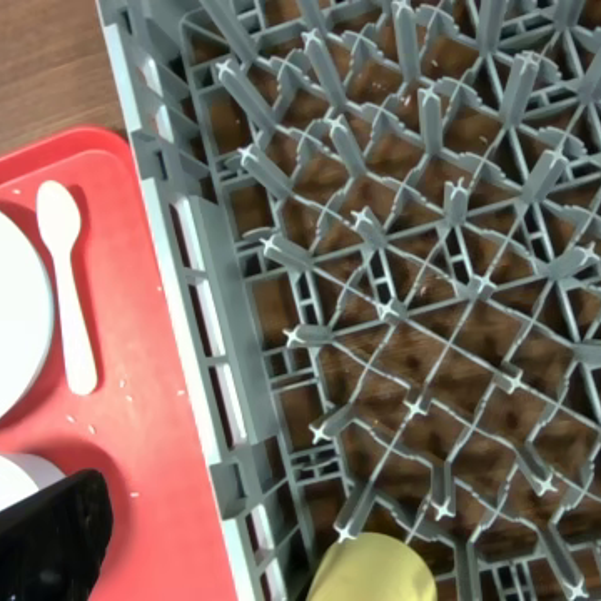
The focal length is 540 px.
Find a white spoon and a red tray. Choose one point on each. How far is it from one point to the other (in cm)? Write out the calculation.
White spoon: pixel (59, 211), depth ≈ 40.1 cm
Red tray: pixel (129, 439), depth ≈ 39.1 cm
Difference across the image ≈ 17.7 cm
Depth difference = 40.1 - 39.1 = 1.0 cm
Straight-line distance = sqrt(difference across the image^2 + depth difference^2) = sqrt(17.7^2 + 1.0^2) = 17.7 cm
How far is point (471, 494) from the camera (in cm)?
35.1
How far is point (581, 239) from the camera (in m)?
0.35
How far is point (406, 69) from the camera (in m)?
0.36
